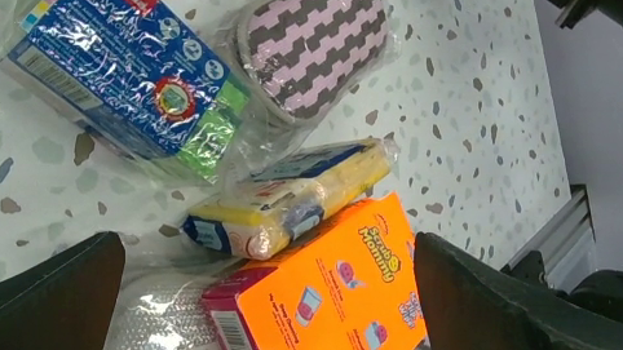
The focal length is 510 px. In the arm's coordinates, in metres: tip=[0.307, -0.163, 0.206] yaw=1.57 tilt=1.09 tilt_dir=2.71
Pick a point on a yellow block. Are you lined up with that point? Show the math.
Yellow block: pixel (292, 194)
Spot straight below the gripper: (73, 222)
Offset right in the picture ≈ 0.106 m
Offset up in the picture ≈ 0.017 m
Picture right, in the arm's axes = (cos(yaw), sin(yaw)) = (cos(1.57), sin(1.57)) = (0.001, 1.000)
Picture up, in the arm's axes = (-sin(yaw), cos(yaw)) = (-1.000, 0.001)
Move = offset right × picture right + offset up × picture up = 0.106 × (0.001, 1.000) + 0.017 × (-1.000, 0.001) = (-0.017, 0.106) m
Target = tip + move = (0.307, -0.163) + (-0.017, 0.106) = (0.290, -0.057) m
Length of the move = √((-0.017)² + 0.106²) = 0.107 m
Lined up (within 0.02 m)? 0.107 ≥ 0.02, so no
